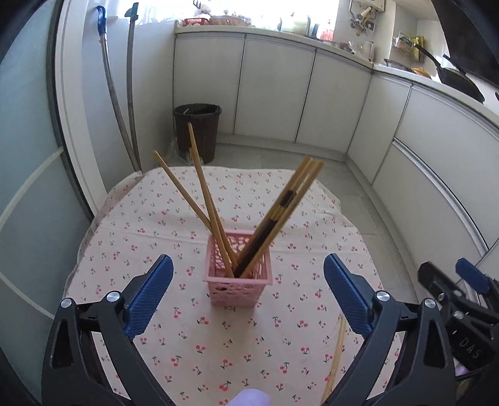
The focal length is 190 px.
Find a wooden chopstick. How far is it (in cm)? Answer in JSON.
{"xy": [295, 175], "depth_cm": 23.0}
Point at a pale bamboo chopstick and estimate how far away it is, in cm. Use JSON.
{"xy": [317, 165], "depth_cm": 21.1}
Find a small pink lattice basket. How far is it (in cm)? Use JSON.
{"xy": [226, 291], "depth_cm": 22.5}
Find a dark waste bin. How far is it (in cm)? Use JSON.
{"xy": [203, 116], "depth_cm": 82.2}
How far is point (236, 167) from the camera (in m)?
1.07
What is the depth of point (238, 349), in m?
0.22
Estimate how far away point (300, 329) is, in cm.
24.6
